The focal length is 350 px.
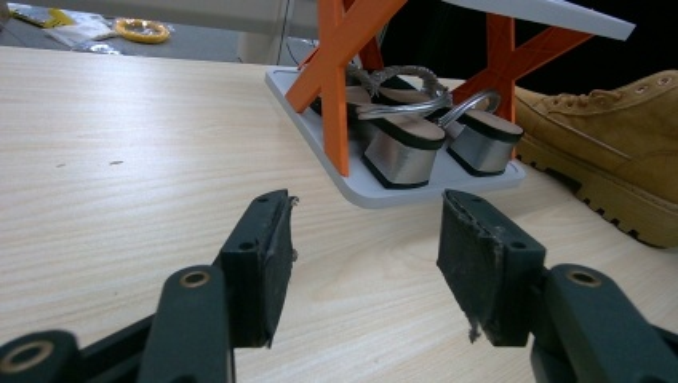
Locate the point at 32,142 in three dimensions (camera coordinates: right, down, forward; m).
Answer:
(-0.222, -0.035, 0.249)

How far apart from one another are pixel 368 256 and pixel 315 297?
5.5 centimetres

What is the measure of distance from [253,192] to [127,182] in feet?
0.29

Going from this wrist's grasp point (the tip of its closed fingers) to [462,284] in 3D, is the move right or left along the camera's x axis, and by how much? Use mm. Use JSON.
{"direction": "right", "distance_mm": 22}

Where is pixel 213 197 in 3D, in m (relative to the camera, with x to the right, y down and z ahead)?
(-0.092, 0.004, 0.256)

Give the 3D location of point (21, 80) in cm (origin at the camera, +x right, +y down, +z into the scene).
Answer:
(-27.9, -9.8, 30.4)

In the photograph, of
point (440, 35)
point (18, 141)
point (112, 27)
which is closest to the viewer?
point (18, 141)

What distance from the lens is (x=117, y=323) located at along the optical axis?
0.17 m

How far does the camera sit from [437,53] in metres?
1.39

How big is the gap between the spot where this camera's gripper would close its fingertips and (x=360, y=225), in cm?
16.2

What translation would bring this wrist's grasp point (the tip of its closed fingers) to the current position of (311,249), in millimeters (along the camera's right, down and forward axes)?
(-29, 33, 129)

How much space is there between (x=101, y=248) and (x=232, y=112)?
7.72 inches

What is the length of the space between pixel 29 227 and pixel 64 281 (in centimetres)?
4.8

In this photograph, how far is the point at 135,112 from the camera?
311mm

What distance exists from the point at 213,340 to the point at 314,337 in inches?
5.97

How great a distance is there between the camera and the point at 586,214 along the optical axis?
1.278 ft

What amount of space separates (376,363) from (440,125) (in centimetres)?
23.2

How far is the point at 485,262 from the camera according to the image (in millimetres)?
77

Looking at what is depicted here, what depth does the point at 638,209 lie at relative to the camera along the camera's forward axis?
14.78 inches

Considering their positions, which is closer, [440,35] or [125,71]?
[125,71]

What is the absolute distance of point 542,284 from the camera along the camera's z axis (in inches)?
2.78

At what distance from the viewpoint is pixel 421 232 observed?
0.29 meters

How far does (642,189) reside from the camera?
38.0 centimetres

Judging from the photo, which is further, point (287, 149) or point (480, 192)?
point (480, 192)

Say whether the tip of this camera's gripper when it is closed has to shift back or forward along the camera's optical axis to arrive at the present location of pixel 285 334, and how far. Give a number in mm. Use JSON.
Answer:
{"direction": "forward", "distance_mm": 77}

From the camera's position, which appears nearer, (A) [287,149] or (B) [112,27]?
(A) [287,149]

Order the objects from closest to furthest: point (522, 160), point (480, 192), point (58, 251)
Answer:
point (58, 251)
point (480, 192)
point (522, 160)
